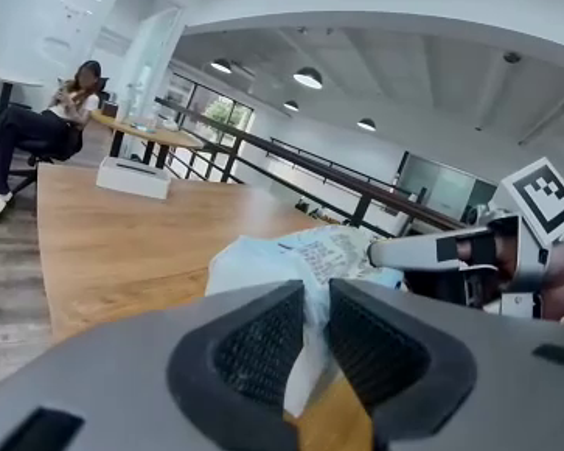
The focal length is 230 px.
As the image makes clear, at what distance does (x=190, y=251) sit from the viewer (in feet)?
1.76

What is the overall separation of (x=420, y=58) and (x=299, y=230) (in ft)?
14.99

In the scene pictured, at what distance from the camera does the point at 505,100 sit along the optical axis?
9.491 feet

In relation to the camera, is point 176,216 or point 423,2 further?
point 423,2

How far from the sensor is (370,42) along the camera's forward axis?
3402 millimetres

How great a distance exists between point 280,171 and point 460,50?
202.47 inches

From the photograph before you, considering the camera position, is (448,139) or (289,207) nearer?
(289,207)

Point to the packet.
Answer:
(306,255)

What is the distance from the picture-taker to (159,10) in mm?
2252

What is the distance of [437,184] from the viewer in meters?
5.51

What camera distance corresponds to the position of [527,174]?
131mm

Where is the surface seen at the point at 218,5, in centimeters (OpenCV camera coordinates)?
(-90.1, -262.4, 207.4)

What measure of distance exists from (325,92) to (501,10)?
597.7 centimetres

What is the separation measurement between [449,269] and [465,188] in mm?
6961

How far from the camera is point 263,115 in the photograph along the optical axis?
6760mm

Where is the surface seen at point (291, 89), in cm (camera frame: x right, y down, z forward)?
(18.1, -365.0, 561.7)

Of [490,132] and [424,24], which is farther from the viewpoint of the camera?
[490,132]

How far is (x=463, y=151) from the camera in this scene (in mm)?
4721
